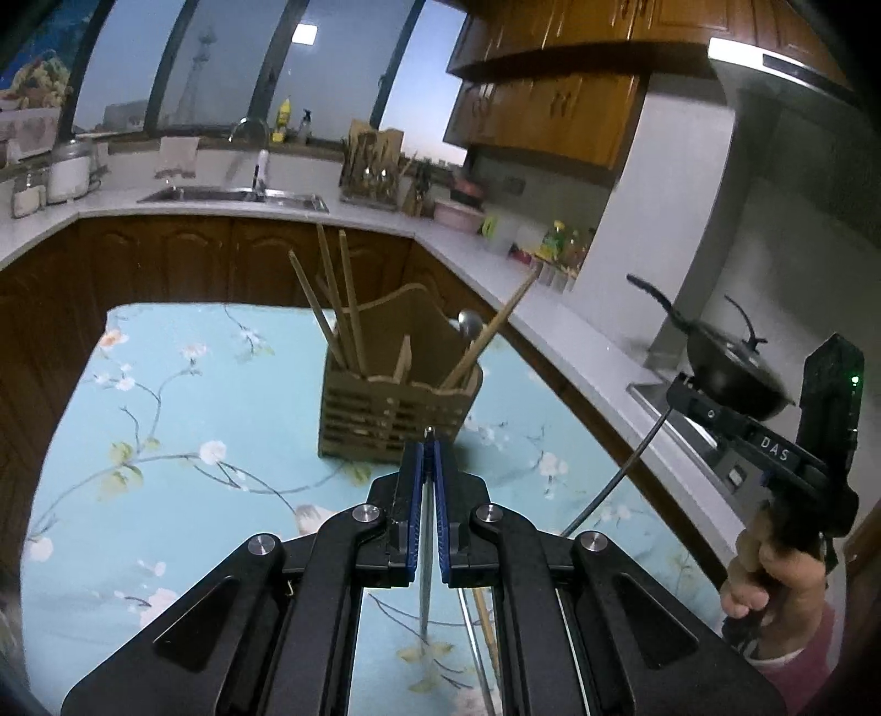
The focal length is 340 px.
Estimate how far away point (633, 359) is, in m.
0.789
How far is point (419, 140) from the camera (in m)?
1.693
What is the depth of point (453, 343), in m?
0.364
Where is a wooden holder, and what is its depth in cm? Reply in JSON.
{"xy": [368, 418], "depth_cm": 32.8}
